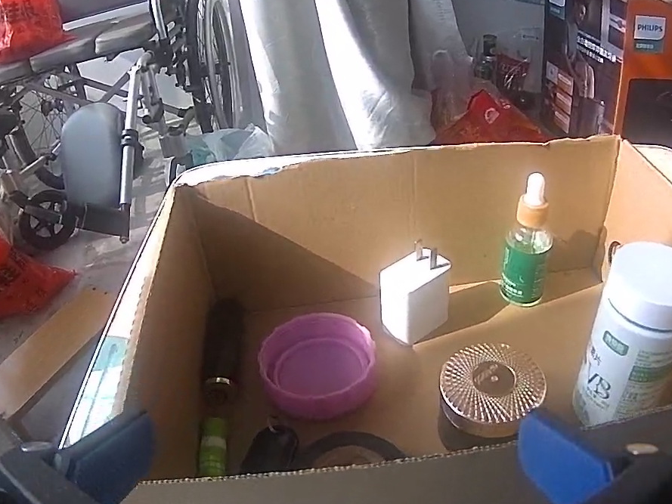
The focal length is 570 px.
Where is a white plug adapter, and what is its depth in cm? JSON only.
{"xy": [413, 296], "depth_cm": 36.9}
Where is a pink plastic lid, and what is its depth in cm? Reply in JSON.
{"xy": [317, 368], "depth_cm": 37.3}
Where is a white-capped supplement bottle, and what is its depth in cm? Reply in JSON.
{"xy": [639, 334], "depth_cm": 25.7}
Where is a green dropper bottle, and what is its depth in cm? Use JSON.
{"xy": [527, 251], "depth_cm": 38.0}
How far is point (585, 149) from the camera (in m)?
0.371
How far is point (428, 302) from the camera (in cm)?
38.1
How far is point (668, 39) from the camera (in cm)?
117.8
